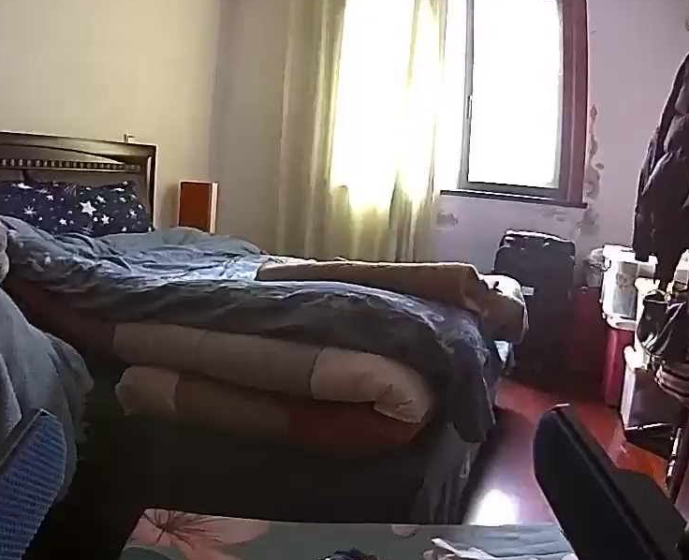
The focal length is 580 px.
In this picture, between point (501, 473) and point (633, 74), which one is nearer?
point (501, 473)

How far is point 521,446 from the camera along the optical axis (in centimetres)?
212.5

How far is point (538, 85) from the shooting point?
3.183m

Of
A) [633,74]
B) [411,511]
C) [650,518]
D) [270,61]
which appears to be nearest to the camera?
[650,518]

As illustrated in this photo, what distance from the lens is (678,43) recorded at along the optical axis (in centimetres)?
281.0

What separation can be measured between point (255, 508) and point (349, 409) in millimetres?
240

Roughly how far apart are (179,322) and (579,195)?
2.808 meters

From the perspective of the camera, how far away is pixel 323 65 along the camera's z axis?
3464 millimetres

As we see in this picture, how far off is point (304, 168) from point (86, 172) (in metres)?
1.417

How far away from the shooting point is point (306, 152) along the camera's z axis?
359.4 centimetres

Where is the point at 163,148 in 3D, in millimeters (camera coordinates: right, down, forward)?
(-1101, -800, 3316)

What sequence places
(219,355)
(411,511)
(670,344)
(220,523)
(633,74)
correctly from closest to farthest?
1. (220,523)
2. (411,511)
3. (219,355)
4. (670,344)
5. (633,74)

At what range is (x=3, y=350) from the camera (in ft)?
2.439

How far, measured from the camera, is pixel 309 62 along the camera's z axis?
3527 millimetres

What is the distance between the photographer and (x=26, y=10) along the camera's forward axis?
2.146m

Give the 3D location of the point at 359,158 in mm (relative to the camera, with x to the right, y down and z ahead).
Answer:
(94, -741, 3474)

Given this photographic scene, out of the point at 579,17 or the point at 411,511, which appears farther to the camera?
the point at 579,17

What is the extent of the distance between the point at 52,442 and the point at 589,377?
10.317 feet

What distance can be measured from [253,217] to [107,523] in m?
2.984

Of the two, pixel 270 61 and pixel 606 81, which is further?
pixel 270 61

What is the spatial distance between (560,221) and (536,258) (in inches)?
15.92

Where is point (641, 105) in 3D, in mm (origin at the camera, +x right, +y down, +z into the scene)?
(1780, -996, 2958)

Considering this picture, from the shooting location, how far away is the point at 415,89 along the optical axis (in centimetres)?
329.0
